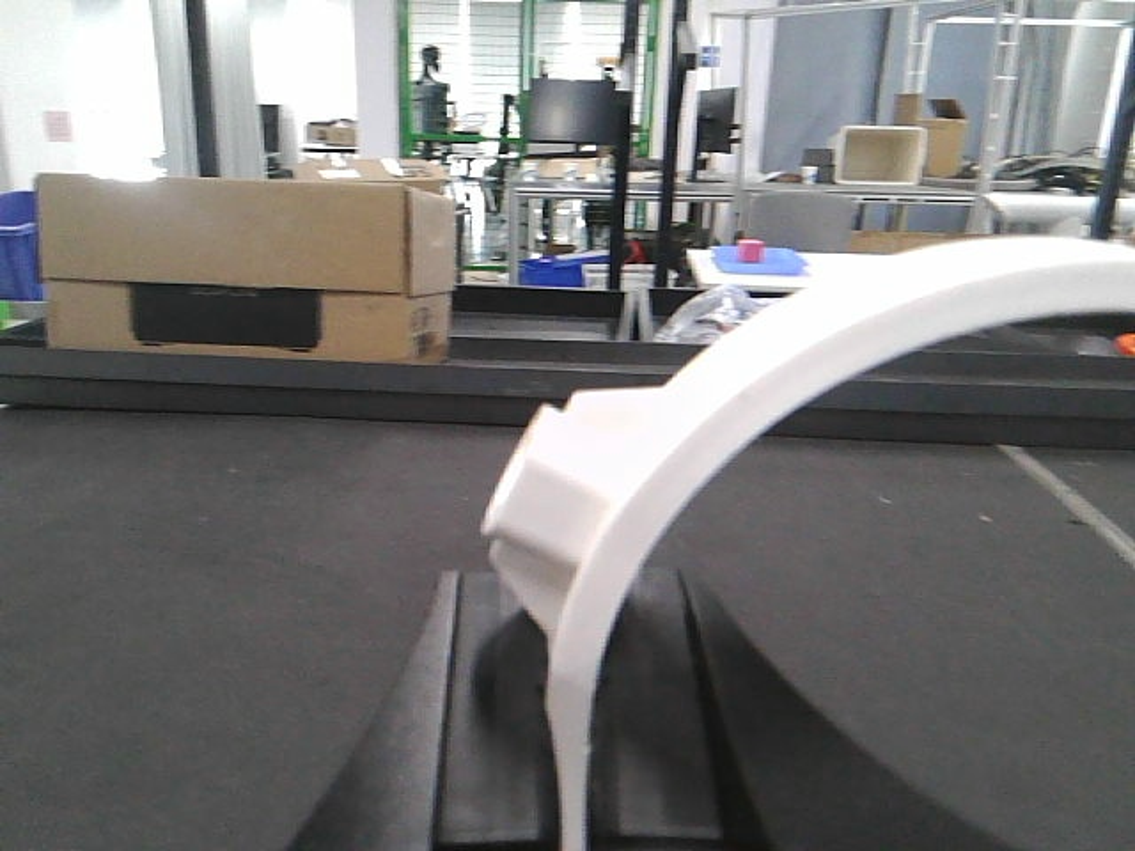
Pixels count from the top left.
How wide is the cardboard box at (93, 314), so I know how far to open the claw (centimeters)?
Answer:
I'd say 8.0 cm.
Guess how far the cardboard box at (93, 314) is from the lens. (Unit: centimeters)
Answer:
The depth is 108.8 cm.
